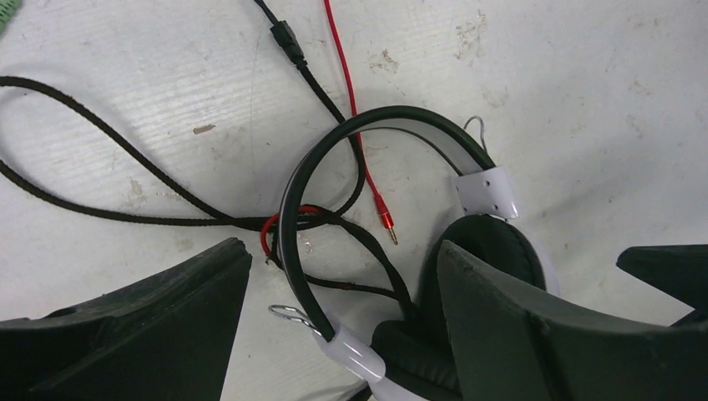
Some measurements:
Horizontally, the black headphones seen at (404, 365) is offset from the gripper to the right.
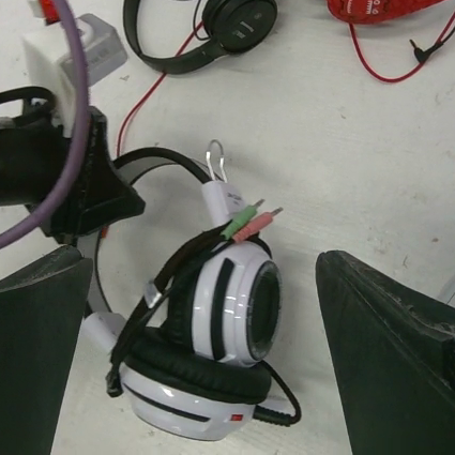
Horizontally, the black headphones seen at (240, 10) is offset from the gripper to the right.
